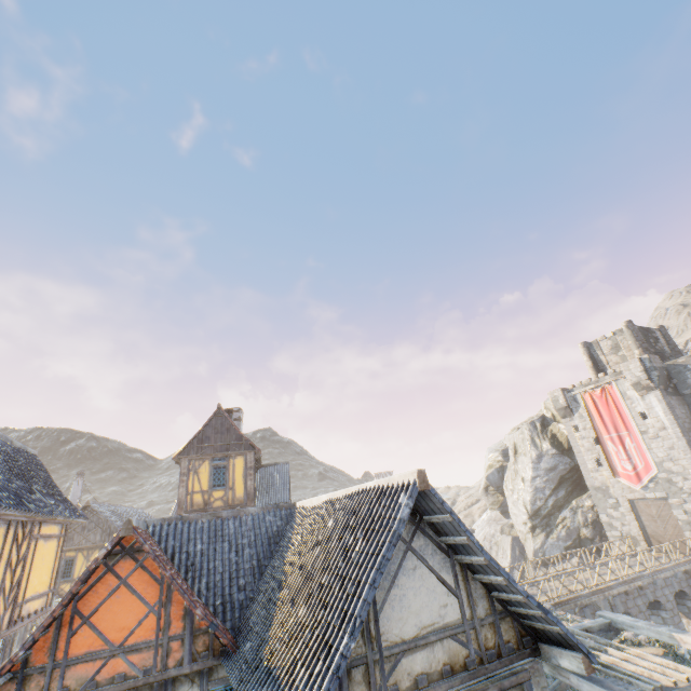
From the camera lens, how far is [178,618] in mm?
7652

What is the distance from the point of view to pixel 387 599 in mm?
5395

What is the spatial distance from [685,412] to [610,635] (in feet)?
97.6

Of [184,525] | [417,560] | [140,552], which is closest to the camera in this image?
[417,560]

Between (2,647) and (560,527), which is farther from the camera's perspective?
(560,527)

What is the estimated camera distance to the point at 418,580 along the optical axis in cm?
574

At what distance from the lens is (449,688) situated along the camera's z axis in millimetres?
5168

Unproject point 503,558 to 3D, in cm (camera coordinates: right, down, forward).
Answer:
(1840, 2480, 4019)

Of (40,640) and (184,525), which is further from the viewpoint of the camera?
(184,525)

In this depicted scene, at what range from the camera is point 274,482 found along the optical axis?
83.8 feet

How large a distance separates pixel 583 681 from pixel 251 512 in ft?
29.4

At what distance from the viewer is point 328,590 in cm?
561

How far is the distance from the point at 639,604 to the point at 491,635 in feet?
81.1

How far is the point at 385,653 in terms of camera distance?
507 cm

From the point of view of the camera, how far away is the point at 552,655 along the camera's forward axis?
573cm

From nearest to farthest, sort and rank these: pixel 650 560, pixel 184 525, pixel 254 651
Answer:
pixel 254 651 → pixel 184 525 → pixel 650 560

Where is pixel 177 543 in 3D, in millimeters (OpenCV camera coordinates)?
(-4780, 5640, 9836)

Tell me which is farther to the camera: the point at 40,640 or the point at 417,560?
the point at 40,640

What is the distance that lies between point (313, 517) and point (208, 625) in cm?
307

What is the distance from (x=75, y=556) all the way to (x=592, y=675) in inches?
1254

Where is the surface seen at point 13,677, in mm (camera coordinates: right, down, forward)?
(-6186, 6186, 6438)

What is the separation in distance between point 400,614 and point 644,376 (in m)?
33.7

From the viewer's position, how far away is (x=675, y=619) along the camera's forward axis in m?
21.8
